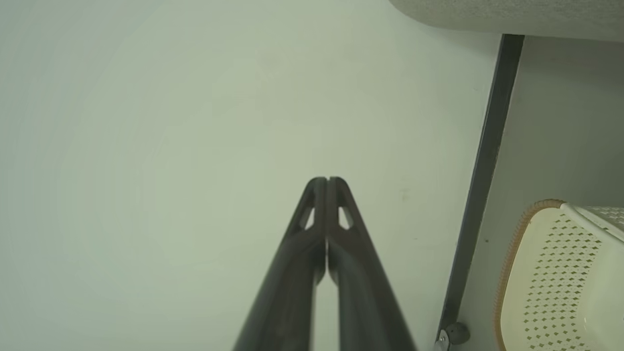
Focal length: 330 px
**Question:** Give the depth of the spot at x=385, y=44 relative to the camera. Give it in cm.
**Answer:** Approximately 60 centimetres

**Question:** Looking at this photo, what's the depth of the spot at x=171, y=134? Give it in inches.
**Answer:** Approximately 25 inches

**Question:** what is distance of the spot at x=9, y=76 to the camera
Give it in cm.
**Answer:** Approximately 55 centimetres

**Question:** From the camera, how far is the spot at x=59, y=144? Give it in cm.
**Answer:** Approximately 61 centimetres

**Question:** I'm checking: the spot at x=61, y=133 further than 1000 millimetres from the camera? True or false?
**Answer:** False

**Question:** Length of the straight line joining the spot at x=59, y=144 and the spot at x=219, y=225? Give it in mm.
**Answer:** Approximately 320 millimetres

